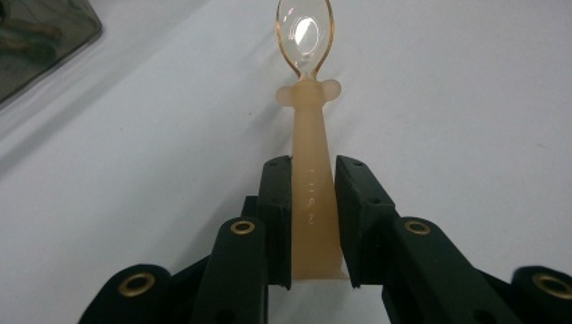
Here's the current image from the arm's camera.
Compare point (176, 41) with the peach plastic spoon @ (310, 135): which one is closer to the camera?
the peach plastic spoon @ (310, 135)
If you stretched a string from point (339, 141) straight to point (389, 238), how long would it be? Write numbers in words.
eight centimetres
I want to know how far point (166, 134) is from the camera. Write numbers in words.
fourteen centimetres
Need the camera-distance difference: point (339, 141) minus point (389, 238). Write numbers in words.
eight centimetres
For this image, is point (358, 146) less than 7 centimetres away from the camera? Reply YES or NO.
NO
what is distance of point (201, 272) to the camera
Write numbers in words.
seven centimetres
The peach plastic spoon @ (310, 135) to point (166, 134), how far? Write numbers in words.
eight centimetres
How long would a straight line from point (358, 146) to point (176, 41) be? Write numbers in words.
twelve centimetres
